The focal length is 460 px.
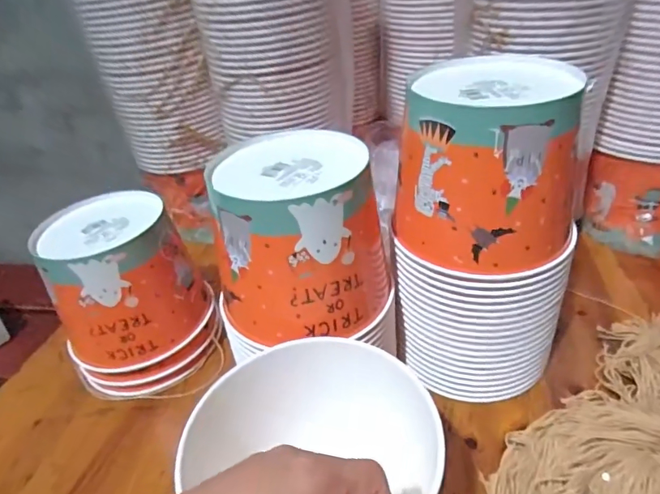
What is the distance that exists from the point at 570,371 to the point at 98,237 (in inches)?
19.63

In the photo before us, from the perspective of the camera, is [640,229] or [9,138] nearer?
[640,229]

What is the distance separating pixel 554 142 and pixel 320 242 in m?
0.178

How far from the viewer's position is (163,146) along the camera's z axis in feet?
2.115

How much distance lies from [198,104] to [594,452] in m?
0.586

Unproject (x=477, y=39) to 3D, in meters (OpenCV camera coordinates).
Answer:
(0.172, -0.242, 0.535)

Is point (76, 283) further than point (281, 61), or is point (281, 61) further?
point (281, 61)

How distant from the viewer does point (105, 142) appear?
45.70 inches

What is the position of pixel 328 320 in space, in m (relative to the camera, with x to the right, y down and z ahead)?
(-0.001, 0.059, 0.368)

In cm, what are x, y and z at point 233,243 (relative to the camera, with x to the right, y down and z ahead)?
(-7.3, -0.3, 34.7)

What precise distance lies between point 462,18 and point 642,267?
15.36 inches

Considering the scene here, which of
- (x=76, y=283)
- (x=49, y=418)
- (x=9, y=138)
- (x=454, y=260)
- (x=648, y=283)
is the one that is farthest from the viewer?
(x=9, y=138)

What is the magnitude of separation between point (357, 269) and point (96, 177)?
1.082 metres

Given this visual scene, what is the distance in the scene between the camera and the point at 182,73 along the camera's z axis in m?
0.596

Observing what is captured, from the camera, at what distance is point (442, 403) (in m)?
0.455

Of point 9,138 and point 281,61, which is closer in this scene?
point 281,61

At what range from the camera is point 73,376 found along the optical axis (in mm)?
531

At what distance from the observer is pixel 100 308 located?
445 mm

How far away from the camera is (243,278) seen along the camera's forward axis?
358 millimetres

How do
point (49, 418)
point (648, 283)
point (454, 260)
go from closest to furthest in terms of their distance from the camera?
point (454, 260)
point (49, 418)
point (648, 283)

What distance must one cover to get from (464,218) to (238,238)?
0.172 meters

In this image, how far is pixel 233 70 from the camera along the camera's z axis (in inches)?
21.67

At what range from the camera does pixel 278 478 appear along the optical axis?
0.218 meters
